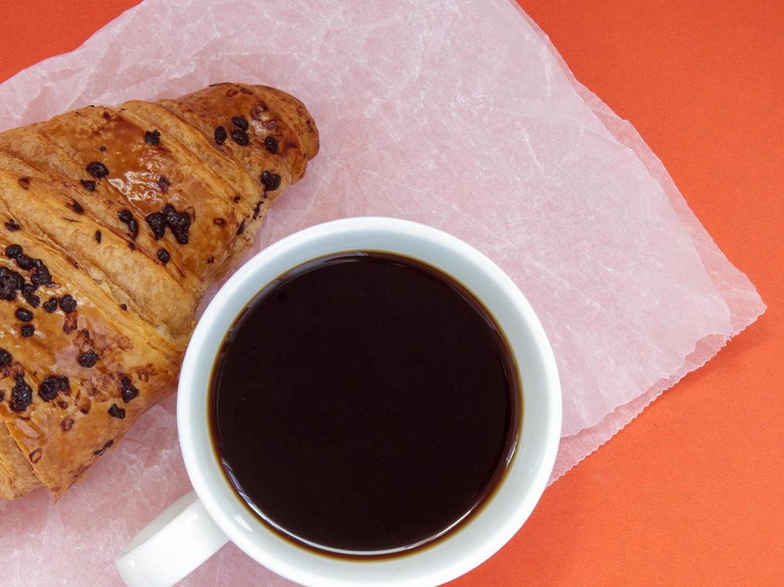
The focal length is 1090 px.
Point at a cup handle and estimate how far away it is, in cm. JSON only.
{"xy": [170, 547], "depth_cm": 23.9}
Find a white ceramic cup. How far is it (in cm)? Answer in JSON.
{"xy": [291, 557], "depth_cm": 24.4}
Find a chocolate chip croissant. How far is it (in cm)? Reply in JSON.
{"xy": [1, 320], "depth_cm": 23.7}
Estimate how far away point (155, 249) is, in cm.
24.8
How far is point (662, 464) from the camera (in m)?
0.303
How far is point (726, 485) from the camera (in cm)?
30.2
